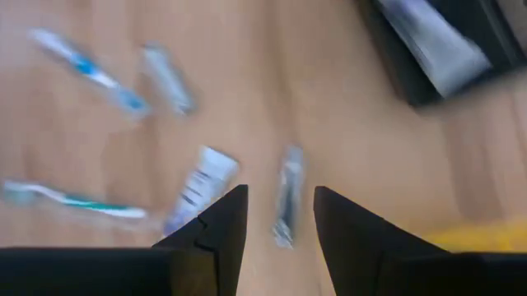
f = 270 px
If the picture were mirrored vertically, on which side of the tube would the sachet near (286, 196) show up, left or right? right
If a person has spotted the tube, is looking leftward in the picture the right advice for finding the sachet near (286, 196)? no
